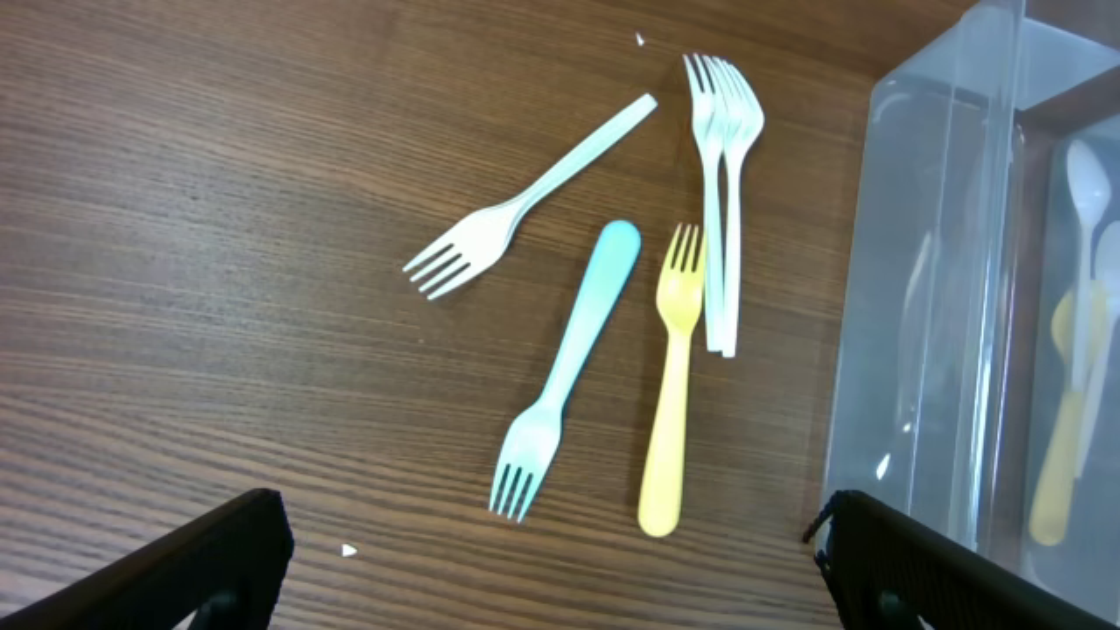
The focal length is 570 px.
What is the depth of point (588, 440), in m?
0.29
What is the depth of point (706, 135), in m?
0.31
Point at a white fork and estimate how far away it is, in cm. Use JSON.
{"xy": [461, 254], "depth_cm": 28.3}
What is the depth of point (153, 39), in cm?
26.5
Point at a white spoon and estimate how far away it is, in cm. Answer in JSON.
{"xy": [1091, 189], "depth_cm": 36.4}
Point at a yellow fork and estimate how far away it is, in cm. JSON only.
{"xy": [683, 272], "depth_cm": 30.3}
